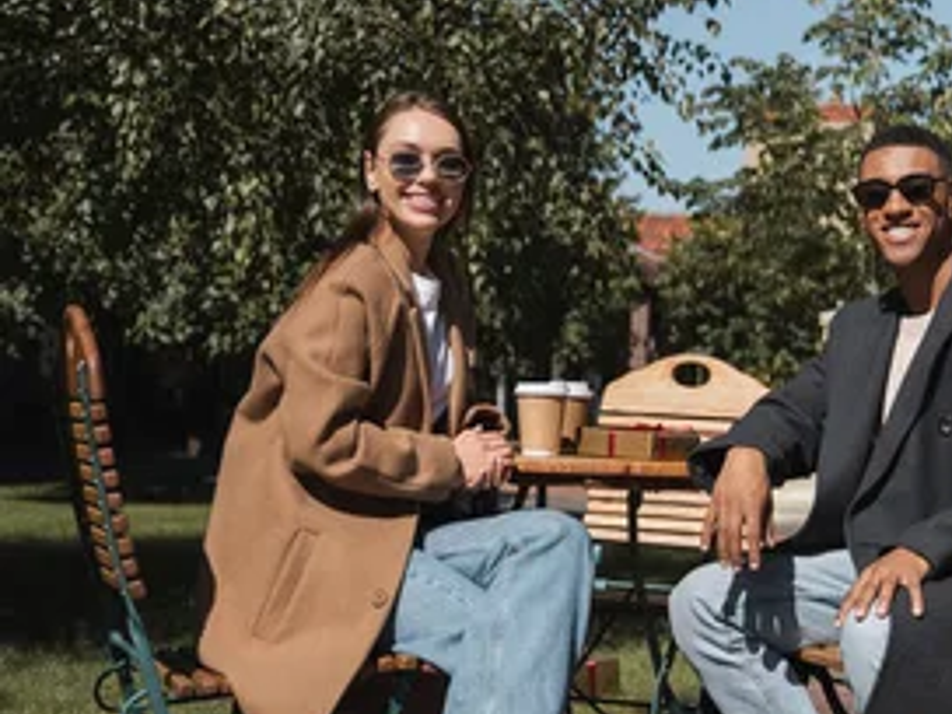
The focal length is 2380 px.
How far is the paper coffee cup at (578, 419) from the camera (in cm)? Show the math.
Edge pixels: (580, 381), (576, 449)
Actual size ~ 16.3 cm
Size in pixels = sqrt((580 - 576)**2 + (449 - 381)**2) = 68 px
Depth = focal length * actual size / size in pixels = 2380 * 16.3 / 68 = 570.5 cm
